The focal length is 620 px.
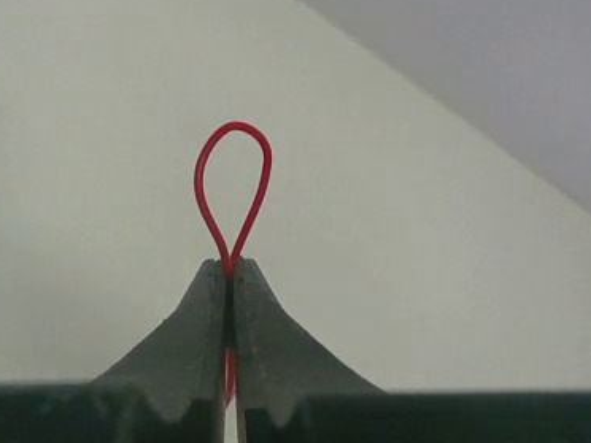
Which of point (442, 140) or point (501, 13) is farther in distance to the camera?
point (442, 140)

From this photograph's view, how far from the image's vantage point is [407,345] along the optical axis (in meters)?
0.475

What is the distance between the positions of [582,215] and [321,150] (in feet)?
0.822

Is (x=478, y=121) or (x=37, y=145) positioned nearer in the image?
(x=37, y=145)

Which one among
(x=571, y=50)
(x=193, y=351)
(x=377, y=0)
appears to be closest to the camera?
(x=193, y=351)

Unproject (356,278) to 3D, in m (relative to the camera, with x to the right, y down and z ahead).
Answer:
(0.045, 0.043, 0.479)

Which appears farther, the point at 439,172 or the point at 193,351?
the point at 439,172

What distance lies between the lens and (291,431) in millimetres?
38

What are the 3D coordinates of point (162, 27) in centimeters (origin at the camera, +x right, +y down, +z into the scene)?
(-10.9, -15.9, 49.4)

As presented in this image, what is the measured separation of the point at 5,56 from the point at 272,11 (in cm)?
22.7

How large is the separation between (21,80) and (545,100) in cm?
40.9

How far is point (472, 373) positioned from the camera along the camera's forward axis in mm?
486

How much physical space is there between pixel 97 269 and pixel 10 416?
399 mm

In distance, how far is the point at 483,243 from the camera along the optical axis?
53.0 cm

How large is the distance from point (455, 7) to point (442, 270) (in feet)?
0.676

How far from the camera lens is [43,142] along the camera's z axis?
42.7 cm

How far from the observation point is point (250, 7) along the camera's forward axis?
1.742 ft

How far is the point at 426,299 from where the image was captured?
0.494m

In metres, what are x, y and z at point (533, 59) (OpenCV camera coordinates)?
(0.181, -0.125, 0.489)

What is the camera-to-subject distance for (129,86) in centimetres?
46.6

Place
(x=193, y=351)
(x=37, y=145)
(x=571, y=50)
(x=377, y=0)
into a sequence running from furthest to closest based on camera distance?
(x=377, y=0), (x=571, y=50), (x=37, y=145), (x=193, y=351)

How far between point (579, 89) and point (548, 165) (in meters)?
0.089

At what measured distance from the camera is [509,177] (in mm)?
563
